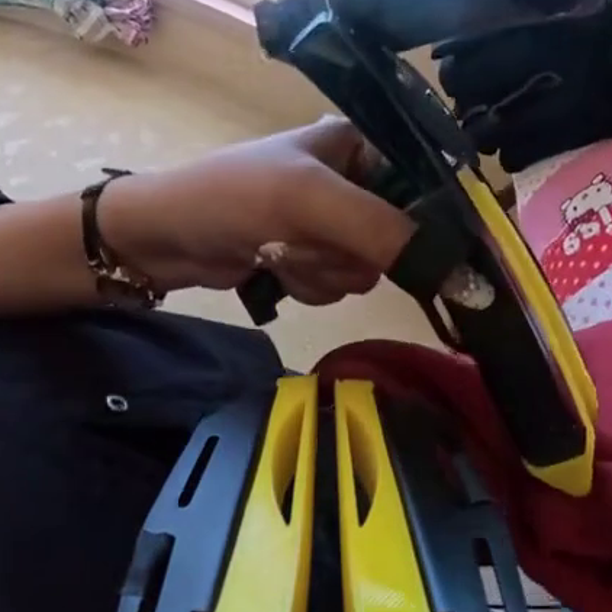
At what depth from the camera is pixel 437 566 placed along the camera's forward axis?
59 millimetres

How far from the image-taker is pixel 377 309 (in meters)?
1.130

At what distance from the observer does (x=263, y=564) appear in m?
0.061

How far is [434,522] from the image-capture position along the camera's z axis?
0.068 m

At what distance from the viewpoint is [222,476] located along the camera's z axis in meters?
0.080

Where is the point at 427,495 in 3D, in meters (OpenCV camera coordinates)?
(0.025, 0.038, 0.074)

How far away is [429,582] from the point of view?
0.056m

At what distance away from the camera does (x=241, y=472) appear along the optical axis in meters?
0.081

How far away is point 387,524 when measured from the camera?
0.224 ft

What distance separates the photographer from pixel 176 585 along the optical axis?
0.056 meters
